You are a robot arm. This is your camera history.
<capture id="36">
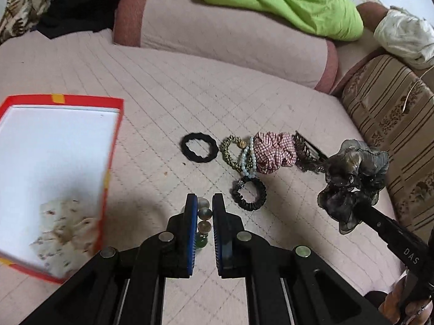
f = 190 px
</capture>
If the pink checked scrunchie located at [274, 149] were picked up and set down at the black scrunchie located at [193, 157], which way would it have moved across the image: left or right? left
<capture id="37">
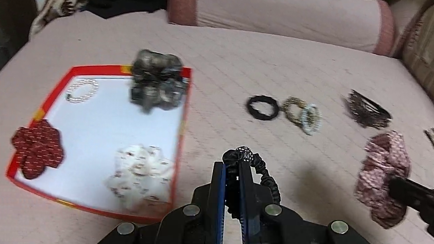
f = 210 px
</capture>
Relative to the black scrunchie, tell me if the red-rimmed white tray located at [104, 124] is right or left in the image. left
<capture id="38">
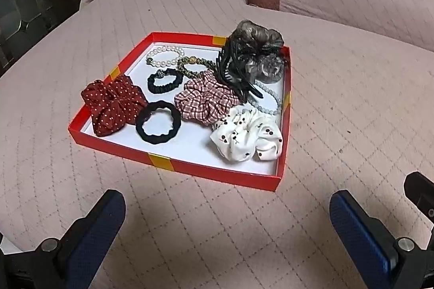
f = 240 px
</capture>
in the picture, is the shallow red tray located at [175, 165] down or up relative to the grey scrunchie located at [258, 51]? down
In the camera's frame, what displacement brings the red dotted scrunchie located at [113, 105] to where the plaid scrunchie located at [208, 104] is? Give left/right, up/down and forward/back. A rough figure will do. right 118mm; up 0mm; forward 10mm
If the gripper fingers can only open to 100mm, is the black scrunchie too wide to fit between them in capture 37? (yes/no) no
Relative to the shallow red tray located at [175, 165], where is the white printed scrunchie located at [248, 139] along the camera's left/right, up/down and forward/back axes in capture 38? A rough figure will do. right 76mm; up 29mm; back 17mm
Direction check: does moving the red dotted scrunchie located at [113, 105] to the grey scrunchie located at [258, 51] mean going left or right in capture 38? right
